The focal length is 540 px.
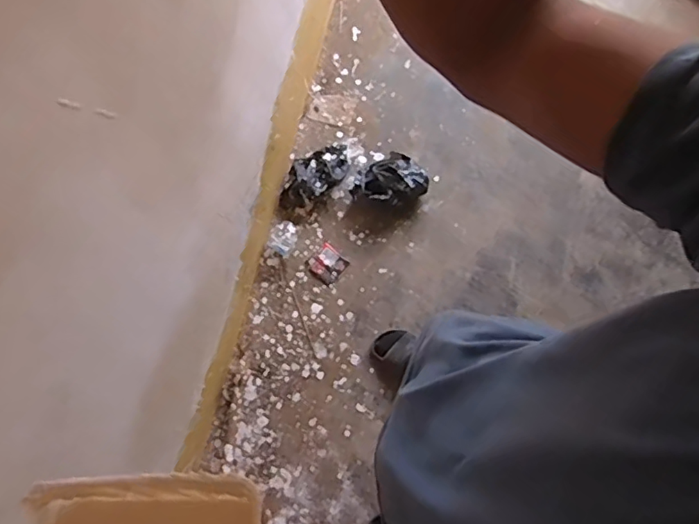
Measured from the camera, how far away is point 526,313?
1441 millimetres

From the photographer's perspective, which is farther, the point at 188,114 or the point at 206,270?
the point at 206,270

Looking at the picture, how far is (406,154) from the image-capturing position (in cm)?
151.4

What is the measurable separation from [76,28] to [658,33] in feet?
5.639

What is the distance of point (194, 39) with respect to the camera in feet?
2.190

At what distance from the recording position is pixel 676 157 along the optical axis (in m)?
0.257

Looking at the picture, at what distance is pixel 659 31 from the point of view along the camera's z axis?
64.27 inches

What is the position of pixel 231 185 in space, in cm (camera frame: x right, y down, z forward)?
(-22.4, -14.5, 101.1)

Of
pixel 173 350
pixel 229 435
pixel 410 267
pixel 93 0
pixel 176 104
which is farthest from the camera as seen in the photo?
pixel 410 267

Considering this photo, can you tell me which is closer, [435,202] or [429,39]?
[429,39]

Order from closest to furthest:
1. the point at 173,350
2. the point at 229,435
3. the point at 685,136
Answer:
the point at 685,136 < the point at 173,350 < the point at 229,435

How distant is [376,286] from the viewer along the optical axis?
144.4cm

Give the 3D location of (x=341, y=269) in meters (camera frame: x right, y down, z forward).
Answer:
(-0.022, 0.021, 1.444)

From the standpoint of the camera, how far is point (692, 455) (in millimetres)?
231

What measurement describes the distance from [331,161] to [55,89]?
1032 millimetres

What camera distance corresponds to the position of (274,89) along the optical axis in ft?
3.629

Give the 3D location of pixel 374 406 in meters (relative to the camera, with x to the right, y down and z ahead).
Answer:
(0.061, 0.365, 1.364)

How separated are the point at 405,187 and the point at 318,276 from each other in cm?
32.9

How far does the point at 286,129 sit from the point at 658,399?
1.353 metres

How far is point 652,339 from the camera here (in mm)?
270

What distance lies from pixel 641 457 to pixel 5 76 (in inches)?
18.17

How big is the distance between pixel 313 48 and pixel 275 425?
1.033 m

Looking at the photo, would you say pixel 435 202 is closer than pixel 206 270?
No
